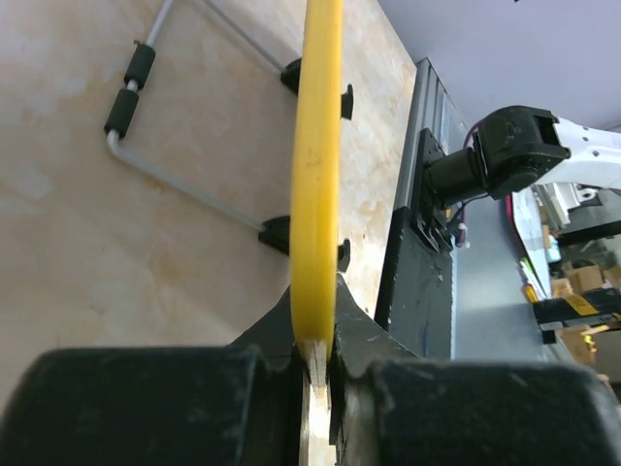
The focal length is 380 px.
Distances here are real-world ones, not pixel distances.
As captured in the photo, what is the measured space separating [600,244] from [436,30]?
4487 millimetres

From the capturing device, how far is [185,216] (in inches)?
8.27

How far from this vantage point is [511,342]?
588mm

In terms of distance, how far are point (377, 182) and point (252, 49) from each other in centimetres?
18.1

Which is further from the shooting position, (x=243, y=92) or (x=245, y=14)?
(x=245, y=14)

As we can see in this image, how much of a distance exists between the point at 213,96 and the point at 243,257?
0.361 ft

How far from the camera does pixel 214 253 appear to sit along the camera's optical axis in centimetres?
21.8

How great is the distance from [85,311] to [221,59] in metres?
0.193

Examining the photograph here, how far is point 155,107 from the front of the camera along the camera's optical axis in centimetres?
21.4

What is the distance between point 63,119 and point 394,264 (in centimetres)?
29.8

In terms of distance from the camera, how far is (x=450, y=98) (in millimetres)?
728

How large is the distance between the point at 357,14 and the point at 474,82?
32.2 centimetres

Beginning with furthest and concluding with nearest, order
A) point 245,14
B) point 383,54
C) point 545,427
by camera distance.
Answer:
point 383,54 → point 245,14 → point 545,427

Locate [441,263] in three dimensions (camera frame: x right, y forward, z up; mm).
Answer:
(150, 453, -36)

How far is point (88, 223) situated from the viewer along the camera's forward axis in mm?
170

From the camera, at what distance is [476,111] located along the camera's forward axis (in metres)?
0.749

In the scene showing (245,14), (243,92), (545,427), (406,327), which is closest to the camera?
(545,427)

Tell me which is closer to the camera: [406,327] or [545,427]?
[545,427]

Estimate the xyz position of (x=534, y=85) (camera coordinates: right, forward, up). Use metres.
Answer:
(0.399, 0.684, 0.269)

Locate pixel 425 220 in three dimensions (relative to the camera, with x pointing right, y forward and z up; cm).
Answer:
(13.0, 44.6, 1.5)

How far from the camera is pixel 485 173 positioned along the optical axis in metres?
0.429

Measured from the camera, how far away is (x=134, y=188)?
19.2 centimetres

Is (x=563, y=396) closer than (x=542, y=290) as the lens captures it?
Yes
